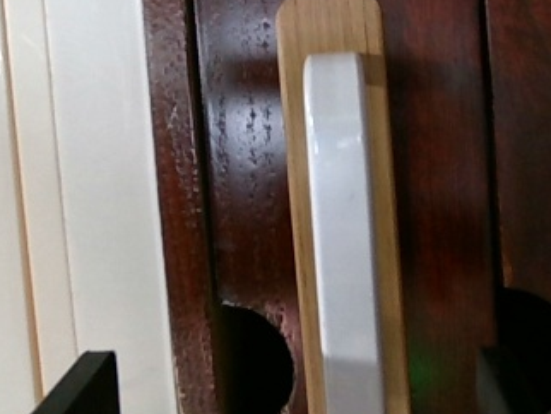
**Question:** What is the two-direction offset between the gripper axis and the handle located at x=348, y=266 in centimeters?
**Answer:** 1.4 cm to the right; 1.8 cm up

